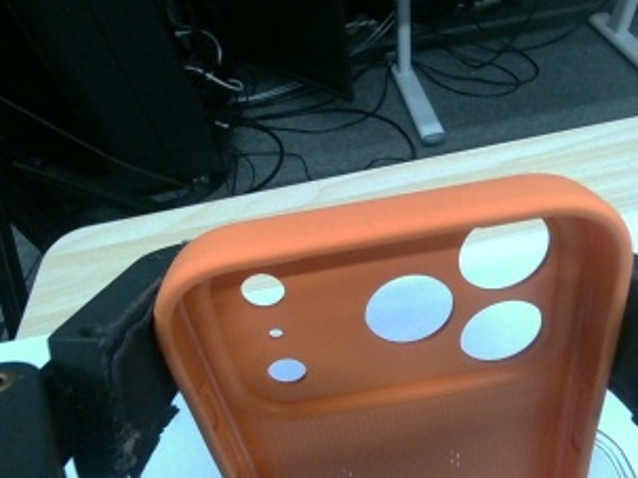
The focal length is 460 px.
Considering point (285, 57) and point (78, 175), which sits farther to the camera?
point (285, 57)

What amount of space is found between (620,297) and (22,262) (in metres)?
1.360

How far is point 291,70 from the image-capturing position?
1.356 m

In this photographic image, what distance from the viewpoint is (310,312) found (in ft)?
0.273

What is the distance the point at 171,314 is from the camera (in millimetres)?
72

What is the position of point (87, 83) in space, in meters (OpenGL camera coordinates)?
(-0.508, 0.344, -1.035)

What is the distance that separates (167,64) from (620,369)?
1105 mm

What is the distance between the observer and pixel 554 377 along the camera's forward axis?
0.089 m

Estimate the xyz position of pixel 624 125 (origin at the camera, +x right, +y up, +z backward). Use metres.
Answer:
(0.218, 0.081, -0.311)

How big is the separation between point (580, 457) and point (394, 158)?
1.248 m

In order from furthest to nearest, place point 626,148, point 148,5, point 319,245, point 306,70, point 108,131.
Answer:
point 306,70
point 108,131
point 148,5
point 626,148
point 319,245

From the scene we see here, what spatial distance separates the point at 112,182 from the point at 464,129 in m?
0.981

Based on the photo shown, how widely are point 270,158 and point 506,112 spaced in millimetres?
719

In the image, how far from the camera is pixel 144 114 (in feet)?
3.644

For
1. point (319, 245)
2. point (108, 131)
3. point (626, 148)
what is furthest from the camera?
point (108, 131)

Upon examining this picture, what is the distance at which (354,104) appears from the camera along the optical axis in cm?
148.1

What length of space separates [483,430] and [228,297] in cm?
6.2

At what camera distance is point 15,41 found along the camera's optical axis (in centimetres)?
97.9

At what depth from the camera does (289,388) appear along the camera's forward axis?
0.301ft

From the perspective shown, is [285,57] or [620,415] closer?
[620,415]

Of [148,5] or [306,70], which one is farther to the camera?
[306,70]

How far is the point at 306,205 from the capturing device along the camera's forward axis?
31.2cm

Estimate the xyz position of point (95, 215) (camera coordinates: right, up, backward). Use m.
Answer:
(-0.594, 0.062, -1.257)
